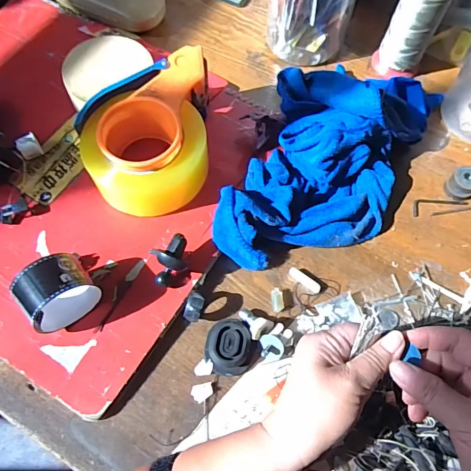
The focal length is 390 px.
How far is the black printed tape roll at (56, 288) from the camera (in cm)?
34.3
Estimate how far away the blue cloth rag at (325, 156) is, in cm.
39.6
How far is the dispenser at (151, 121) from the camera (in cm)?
40.0
